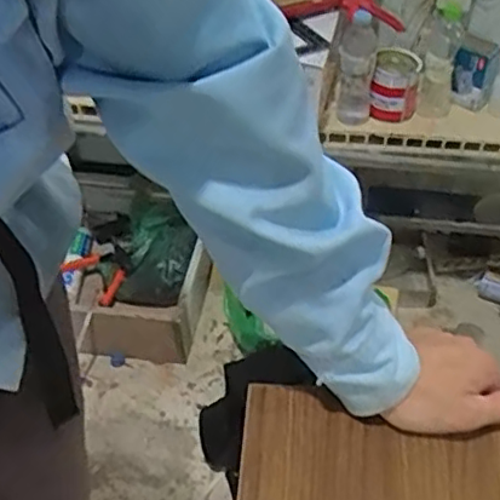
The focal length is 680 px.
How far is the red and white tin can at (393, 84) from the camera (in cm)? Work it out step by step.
Opposite edges: (400, 48), (388, 122)
Real size ≈ 14.7 cm
Size in pixels = √((400 − 388)² + (122 − 48)²) = 75 px
Distance from the camera = focal length × real size ÷ size in pixels = 680 × 14.7 ÷ 75 = 133.3 cm
